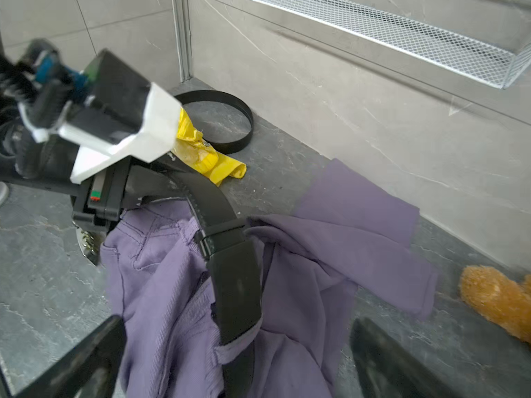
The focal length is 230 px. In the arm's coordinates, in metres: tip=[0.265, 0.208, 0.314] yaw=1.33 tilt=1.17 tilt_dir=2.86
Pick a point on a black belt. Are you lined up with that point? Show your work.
Black belt: at (234, 274)
Going straight down, the gripper lands at: (233, 354)
Error right in the picture: about -0.002 m
Error up in the picture: about 0.039 m
Picture right, in the arm's axes = (cos(yaw), sin(yaw)) = (cos(1.33), sin(1.33)) = (0.238, 0.971)
Picture up, in the arm's axes = (-sin(yaw), cos(yaw)) = (-0.971, 0.238)
Move = error right * picture right + error up * picture up = -0.002 * (0.238, 0.971) + 0.039 * (-0.971, 0.238) = (-0.038, 0.007) m
Goal = tip + move = (0.265, 0.208) + (-0.038, 0.007) = (0.227, 0.215) m
Distance to move = sqrt((-0.038)^2 + 0.007^2) = 0.039 m
Lined up (within 0.02 m)? 0.039 >= 0.02, so no
